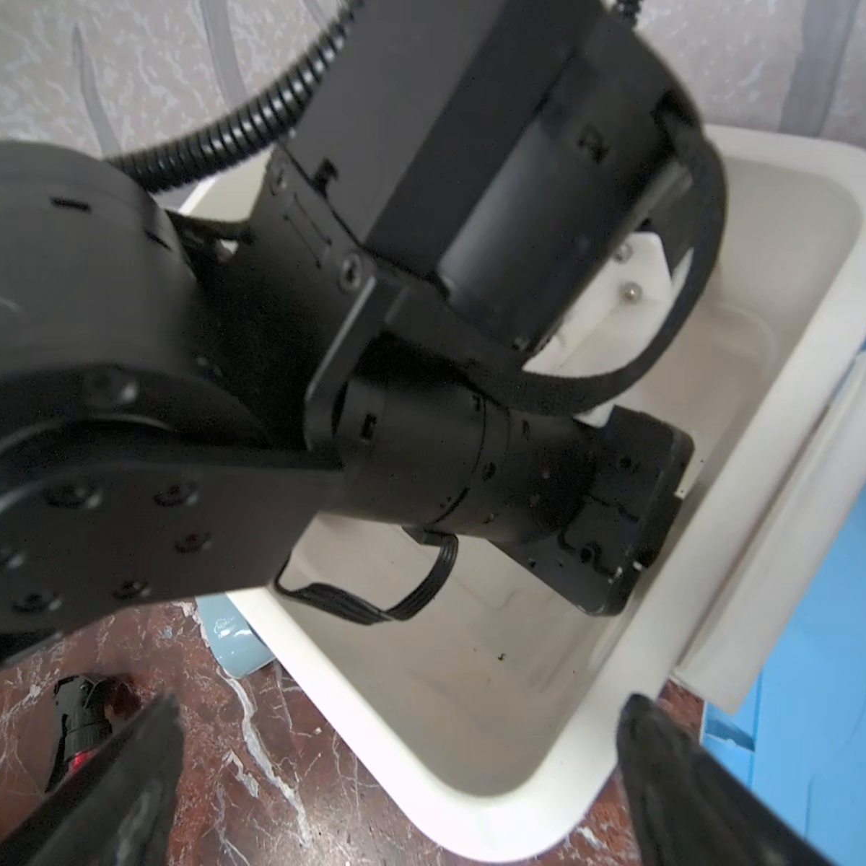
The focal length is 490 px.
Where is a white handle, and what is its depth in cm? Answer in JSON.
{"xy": [784, 554], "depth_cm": 12.4}
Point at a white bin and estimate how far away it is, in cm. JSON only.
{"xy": [505, 780], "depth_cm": 13.5}
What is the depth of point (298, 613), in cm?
18.5
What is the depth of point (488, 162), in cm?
8.5
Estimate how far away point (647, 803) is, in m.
0.082
